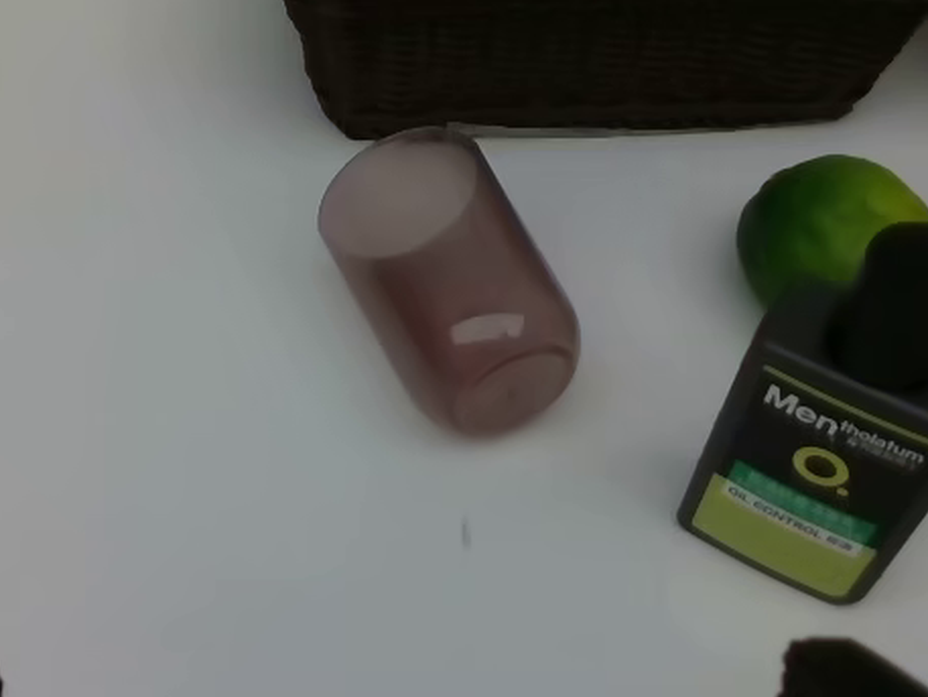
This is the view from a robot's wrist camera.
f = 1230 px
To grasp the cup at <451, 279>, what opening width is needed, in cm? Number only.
6.1
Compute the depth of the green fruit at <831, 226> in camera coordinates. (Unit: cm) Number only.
43.9
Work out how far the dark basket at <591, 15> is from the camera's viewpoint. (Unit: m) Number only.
0.470
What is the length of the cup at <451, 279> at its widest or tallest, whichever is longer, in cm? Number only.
11.3
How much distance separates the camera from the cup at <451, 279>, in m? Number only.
0.409
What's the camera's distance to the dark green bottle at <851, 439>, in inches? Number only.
13.4
